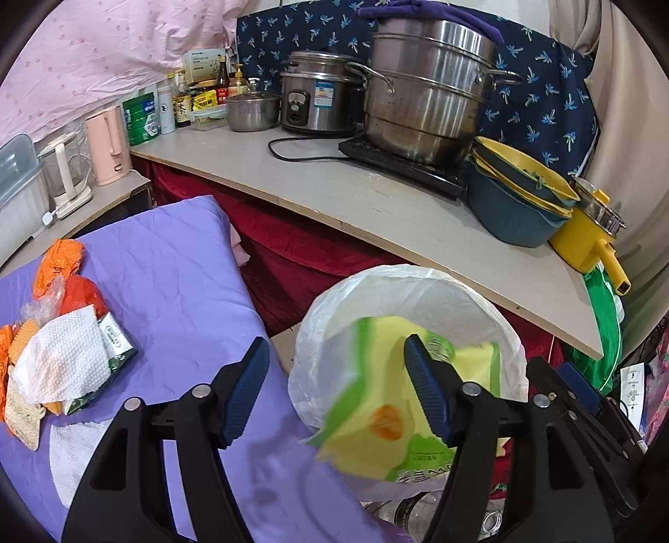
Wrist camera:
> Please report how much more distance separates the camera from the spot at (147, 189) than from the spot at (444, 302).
0.23m.
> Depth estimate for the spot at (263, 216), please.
0.54m.
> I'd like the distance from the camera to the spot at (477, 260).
0.34m.
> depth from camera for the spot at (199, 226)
0.37m.
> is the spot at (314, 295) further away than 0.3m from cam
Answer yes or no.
Yes.
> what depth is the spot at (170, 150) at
0.56m.
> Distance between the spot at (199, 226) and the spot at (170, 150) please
0.41m.
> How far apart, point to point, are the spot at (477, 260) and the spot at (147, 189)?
0.79m.
